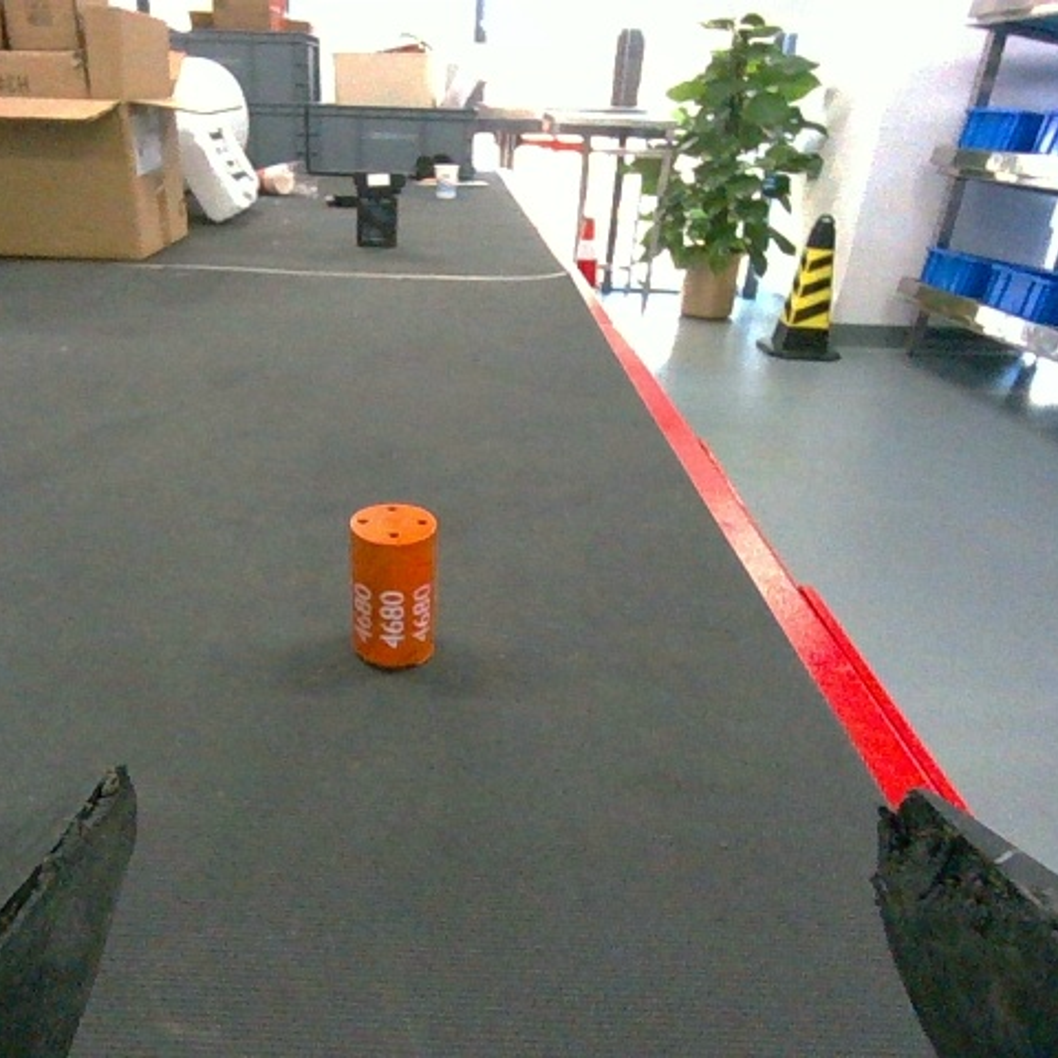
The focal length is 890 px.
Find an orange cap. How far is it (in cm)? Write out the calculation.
Pixel: (393, 583)
Opposite edges: (393, 503), (393, 668)
Size in the image = 668 − 503 = 165 px
Actual size ≈ 8.8 cm
Depth = focal length × actual size / size in the image = 890 × 8.8 / 165 = 47.5 cm
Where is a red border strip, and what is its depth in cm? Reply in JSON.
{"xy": [807, 629], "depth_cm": 52.7}
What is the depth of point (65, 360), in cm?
98.1
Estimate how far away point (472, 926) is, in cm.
33.4
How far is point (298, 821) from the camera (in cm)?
38.0
